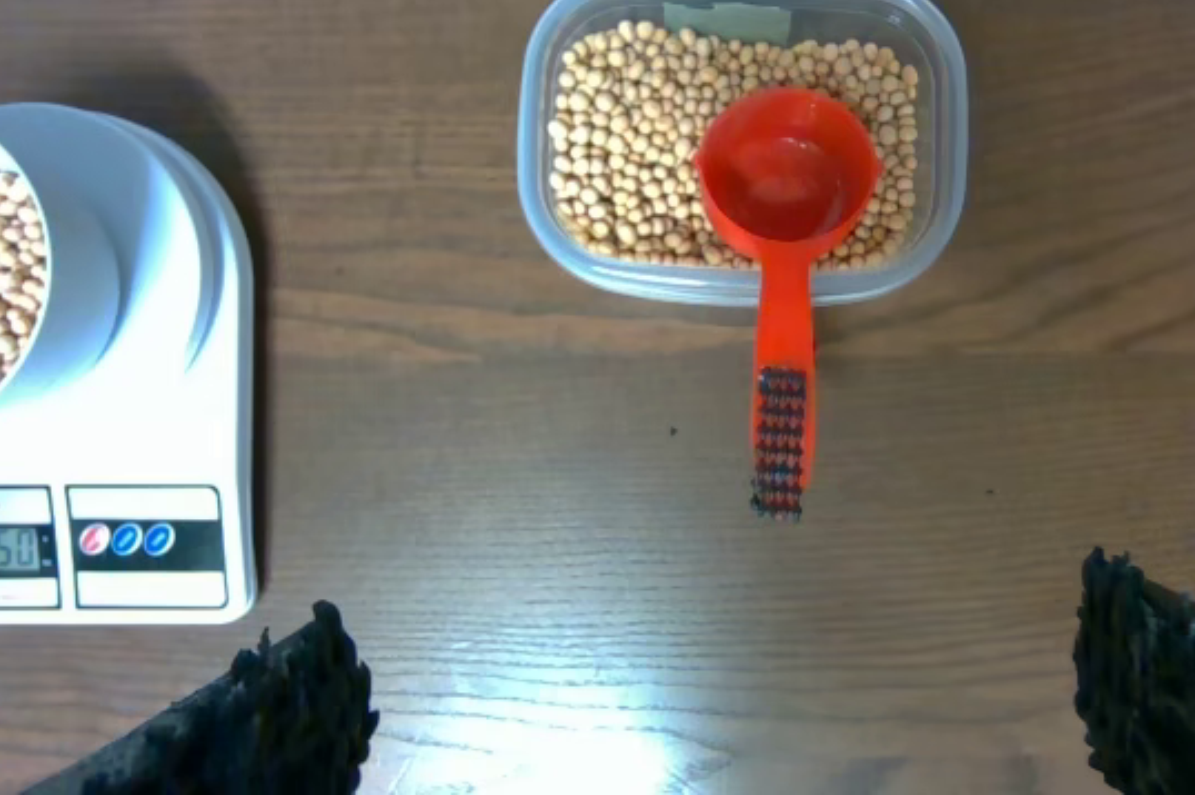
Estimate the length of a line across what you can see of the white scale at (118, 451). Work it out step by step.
Real size ≈ 21.5 cm
Edges: (122, 121), (122, 622)
Apparent size = 622 - 121 = 501 px
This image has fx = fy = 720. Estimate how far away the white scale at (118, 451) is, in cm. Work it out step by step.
Depth = focal length × real size / apparent size = 720 × 21.5 / 501 = 30.9 cm
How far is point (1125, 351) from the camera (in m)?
0.32
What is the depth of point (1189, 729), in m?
0.08
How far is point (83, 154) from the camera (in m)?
0.29
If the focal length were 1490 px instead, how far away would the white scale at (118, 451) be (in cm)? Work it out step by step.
Depth = focal length × real size / apparent size = 1490 × 21.5 / 501 = 63.9 cm
